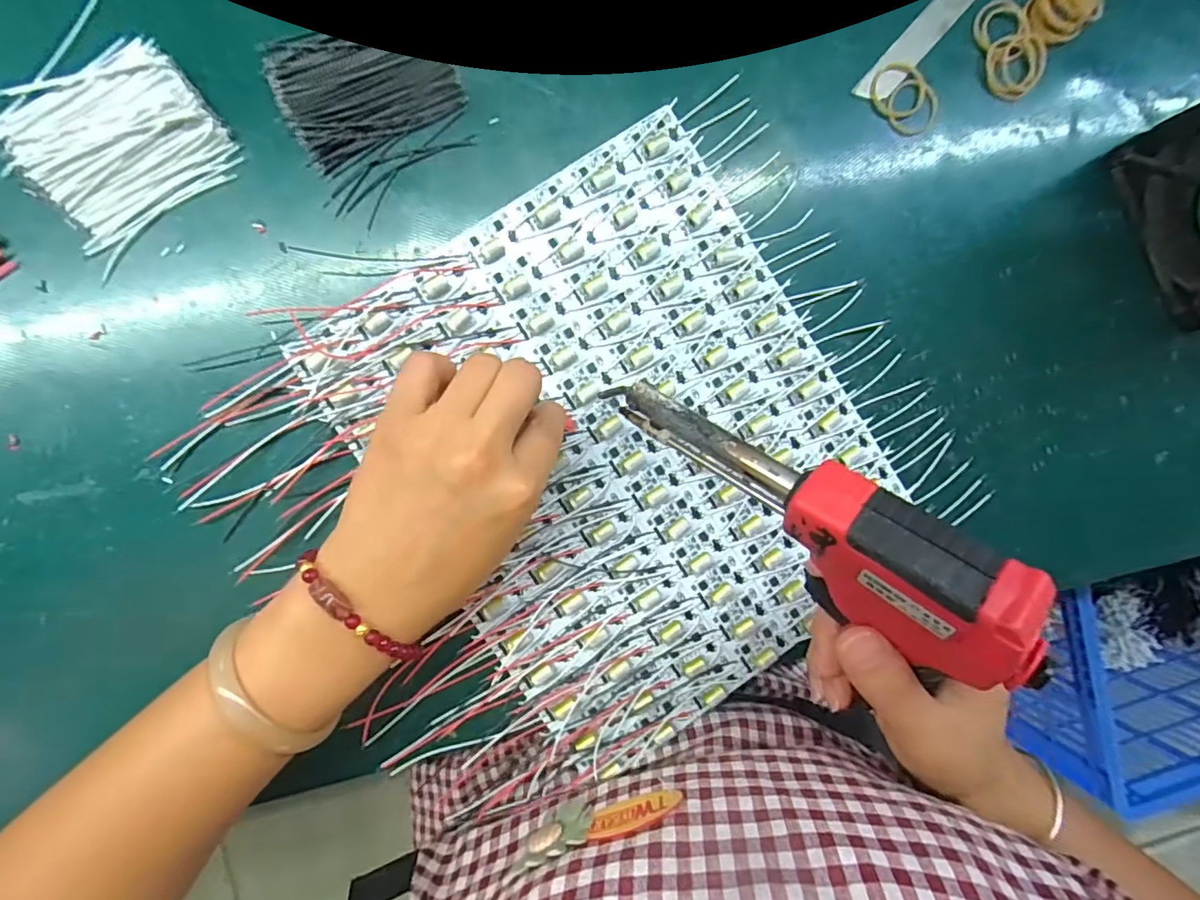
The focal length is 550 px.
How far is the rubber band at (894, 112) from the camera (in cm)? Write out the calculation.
Opposite edges: (878, 71), (926, 131)
True size ≈ 4.4 cm
Apparent size = √((926 - 878)² + (131 - 71)²) = 77 px
Distance = focal length · true size / apparent size = 550 · 4.4 / 77 = 31.4 cm
